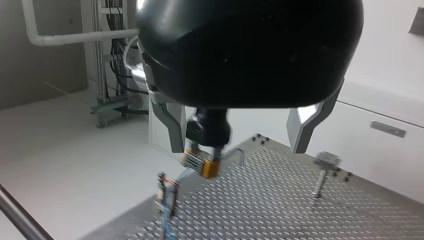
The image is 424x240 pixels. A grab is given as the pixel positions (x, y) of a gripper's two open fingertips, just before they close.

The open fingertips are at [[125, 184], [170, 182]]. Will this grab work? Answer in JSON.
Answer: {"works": false, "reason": "slips"}

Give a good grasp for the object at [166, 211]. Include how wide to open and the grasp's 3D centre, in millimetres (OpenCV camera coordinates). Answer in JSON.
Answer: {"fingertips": [[143, 195], [189, 194]], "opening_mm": 63, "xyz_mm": [-67, 92, 423]}

